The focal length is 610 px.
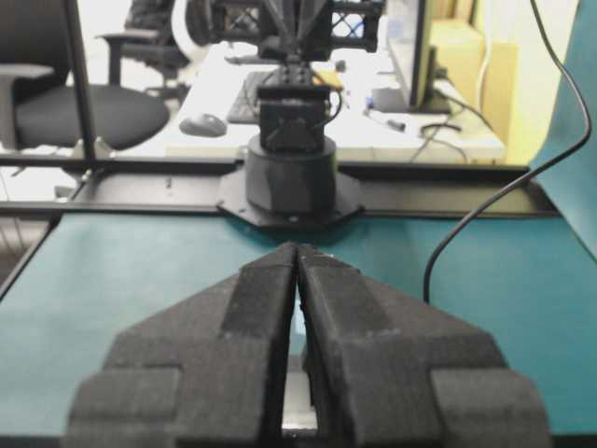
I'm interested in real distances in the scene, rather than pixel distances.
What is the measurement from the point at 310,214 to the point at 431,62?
0.894 meters

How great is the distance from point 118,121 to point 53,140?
19.3 centimetres

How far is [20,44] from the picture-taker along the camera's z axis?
2.010 m

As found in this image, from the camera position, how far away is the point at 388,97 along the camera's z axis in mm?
1485

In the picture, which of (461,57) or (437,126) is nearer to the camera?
(437,126)

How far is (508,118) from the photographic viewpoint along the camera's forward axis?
7.248 ft

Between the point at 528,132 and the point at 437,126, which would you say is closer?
the point at 437,126

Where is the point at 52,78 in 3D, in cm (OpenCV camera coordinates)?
(-85.5, -53.9, 213.3)

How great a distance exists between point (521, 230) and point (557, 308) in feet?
0.590

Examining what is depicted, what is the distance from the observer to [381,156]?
3.971 ft

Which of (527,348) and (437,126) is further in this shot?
(437,126)

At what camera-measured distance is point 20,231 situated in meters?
0.794

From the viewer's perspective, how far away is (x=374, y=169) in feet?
3.156

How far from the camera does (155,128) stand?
1848 millimetres

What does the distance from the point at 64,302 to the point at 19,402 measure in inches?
5.71

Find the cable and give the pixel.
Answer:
(475,213)

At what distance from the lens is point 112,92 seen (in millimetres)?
2063

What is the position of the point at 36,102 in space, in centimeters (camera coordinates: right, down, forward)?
(-82.6, -41.5, 193.4)
